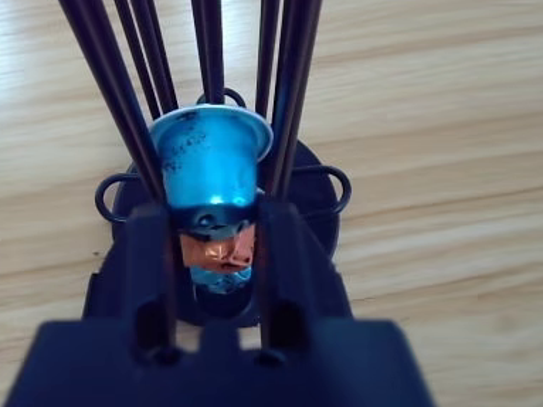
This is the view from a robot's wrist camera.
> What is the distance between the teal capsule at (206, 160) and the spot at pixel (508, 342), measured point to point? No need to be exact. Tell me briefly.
About 17 centimetres, straight-line.
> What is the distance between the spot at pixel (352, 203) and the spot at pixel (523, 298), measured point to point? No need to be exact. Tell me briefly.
About 9 centimetres, straight-line.
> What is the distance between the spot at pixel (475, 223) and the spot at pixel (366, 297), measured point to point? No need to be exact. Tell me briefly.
About 7 centimetres, straight-line.
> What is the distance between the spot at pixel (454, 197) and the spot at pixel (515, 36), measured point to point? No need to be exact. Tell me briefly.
About 12 centimetres, straight-line.
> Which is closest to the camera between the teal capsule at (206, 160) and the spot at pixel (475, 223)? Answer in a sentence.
That's the teal capsule at (206, 160).
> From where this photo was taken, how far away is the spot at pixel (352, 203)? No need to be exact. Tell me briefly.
22 centimetres.
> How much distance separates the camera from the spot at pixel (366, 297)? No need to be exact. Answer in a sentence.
I'd estimate 20 centimetres.
